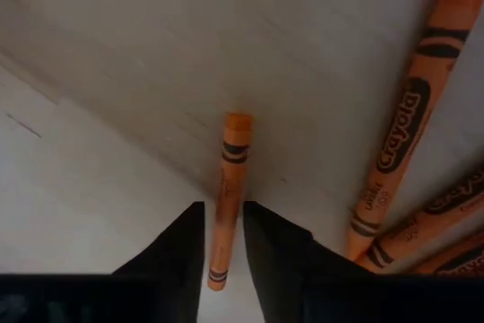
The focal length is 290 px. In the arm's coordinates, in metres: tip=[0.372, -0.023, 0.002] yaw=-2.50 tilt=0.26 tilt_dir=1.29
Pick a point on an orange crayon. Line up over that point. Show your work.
Orange crayon: pixel (226, 192)
Where the gripper would land: (230, 215)
Error right in the picture ≈ -0.002 m
Error up in the picture ≈ 0.011 m
Picture right, in the arm's axes = (cos(yaw), sin(yaw)) = (cos(-2.50), sin(-2.50)) = (-0.801, -0.598)
Picture up, in the arm's axes = (-sin(yaw), cos(yaw)) = (0.598, -0.801)
Move = error right · picture right + error up · picture up = -0.002 · (-0.801, -0.598) + 0.011 · (0.598, -0.801) = (0.008, -0.008) m
Target = tip + move = (0.372, -0.023) + (0.008, -0.008) = (0.380, -0.031) m
Length of the move = √(0.008² + (-0.008)²) = 0.011 m
Already lined up (within 0.02 m)? 0.011 < 0.02, so yes
